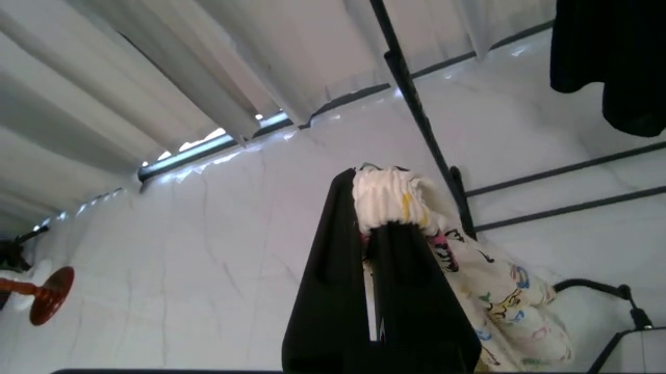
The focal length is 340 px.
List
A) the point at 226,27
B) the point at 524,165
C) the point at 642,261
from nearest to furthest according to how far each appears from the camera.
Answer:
1. the point at 642,261
2. the point at 524,165
3. the point at 226,27

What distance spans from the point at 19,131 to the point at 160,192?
78.1cm

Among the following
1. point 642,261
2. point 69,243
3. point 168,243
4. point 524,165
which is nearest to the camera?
point 642,261

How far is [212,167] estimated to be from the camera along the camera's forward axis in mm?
2080

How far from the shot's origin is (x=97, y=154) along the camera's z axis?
6.899 ft

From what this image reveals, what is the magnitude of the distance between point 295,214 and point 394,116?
66.3 centimetres

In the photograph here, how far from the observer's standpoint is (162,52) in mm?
1485

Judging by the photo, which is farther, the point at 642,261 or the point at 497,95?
the point at 497,95

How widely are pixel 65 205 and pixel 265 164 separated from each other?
1.944 meters

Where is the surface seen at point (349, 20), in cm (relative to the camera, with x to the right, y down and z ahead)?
(7.7, -72.3, 142.8)

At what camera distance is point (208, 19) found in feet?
4.380

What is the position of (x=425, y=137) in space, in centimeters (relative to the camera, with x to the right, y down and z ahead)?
(23.9, -13.1, 85.6)

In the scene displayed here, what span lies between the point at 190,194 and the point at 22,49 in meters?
1.057

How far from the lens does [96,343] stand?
1779 mm

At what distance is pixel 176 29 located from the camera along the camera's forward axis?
57.98 inches

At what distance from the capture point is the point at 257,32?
1482mm

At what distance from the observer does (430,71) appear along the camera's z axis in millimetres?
1604

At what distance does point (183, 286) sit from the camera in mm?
1690

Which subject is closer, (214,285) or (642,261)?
(642,261)

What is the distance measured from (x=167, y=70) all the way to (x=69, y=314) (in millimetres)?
1648

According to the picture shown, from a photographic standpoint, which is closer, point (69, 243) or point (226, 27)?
point (226, 27)

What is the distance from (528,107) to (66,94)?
229.8 centimetres

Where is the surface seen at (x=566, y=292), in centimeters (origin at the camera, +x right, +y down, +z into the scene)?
(67.4, 29.6, 95.4)
